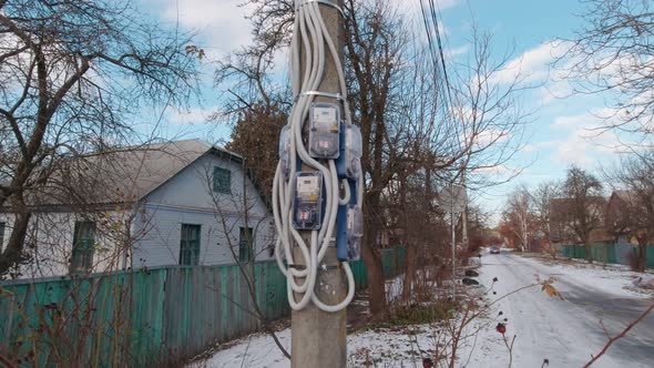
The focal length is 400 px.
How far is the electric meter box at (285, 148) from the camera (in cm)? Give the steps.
Opposite edges: (284, 125), (284, 179)
Physical size ≈ 21.1 cm
Size in the image = 179 − 125 = 54 px
Depth = focal length × physical size ÷ size in the image = 400 × 21.1 ÷ 54 = 156.3 cm
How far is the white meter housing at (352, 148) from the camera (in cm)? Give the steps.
Opposite edges: (353, 124), (353, 179)
Physical size ≈ 21.0 cm
Size in the image = 179 − 124 = 55 px
Depth = focal length × physical size ÷ size in the image = 400 × 21.0 ÷ 55 = 152.7 cm
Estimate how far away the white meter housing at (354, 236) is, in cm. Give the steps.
Opposite edges: (354, 205), (354, 260)
Physical size ≈ 20.3 cm
Size in the image = 260 − 205 = 55 px
Depth = focal length × physical size ÷ size in the image = 400 × 20.3 ÷ 55 = 147.6 cm
